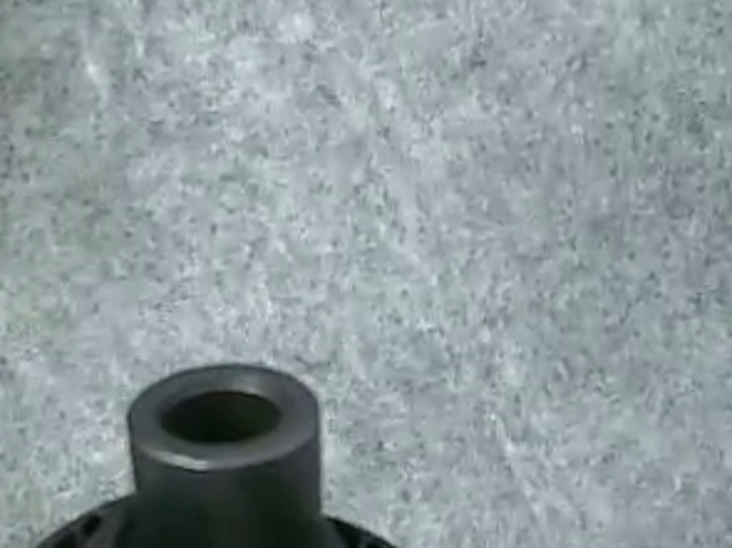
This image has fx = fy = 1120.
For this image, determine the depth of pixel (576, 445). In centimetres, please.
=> 23.5
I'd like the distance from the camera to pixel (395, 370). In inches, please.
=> 9.3
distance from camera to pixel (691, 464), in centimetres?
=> 23.3
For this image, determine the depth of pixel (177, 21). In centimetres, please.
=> 24.8
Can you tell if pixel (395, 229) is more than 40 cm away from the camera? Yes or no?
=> no
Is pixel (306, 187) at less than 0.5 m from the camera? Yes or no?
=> yes
